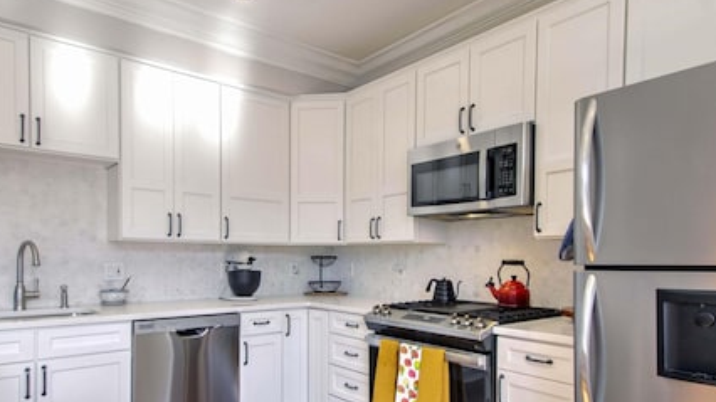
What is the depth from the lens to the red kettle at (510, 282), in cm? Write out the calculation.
Edges: (507, 259), (507, 307)
True span parallel to the image plane ≈ 26.9 cm
Span in the image = 307 - 259 = 48 px
Focal length ≈ 490 px
Depth = focal length × true span / span in the image = 490 × 26.9 / 48 = 274.6 cm
